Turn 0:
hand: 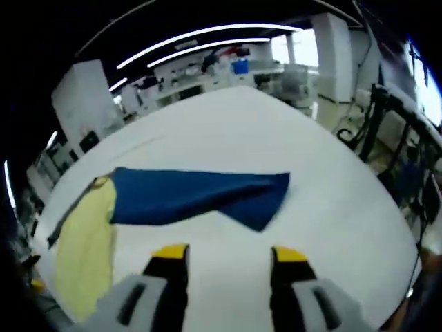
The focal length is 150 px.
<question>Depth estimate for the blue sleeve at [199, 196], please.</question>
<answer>7.7 inches.</answer>
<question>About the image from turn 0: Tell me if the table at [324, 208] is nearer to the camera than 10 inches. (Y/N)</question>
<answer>Y.</answer>
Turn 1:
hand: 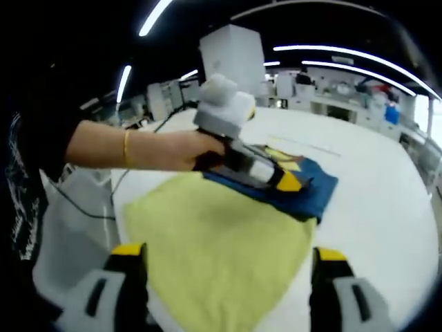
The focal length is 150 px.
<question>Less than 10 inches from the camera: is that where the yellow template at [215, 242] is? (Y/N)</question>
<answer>Y.</answer>
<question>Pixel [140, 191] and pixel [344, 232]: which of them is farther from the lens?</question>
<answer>Pixel [140, 191].</answer>
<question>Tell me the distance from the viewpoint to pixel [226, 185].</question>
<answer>12.5 inches.</answer>
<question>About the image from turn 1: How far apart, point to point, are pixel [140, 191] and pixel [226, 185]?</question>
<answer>9.6 inches.</answer>
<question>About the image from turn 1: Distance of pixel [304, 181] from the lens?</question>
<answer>10.8 inches.</answer>
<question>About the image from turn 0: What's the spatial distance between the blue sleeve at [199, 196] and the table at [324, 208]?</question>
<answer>6.6 inches.</answer>
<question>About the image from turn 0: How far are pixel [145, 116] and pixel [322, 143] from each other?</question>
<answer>42.4 inches.</answer>
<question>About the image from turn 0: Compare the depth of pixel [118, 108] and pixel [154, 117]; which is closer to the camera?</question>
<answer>Pixel [154, 117].</answer>
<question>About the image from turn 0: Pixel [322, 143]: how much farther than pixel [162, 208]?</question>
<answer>1.7 inches.</answer>
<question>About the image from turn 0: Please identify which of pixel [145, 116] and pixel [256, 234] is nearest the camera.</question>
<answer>Pixel [256, 234].</answer>
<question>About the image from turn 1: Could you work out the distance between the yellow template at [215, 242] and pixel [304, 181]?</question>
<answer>8.5 inches.</answer>
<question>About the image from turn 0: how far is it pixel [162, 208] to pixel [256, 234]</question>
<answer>5.3 inches.</answer>
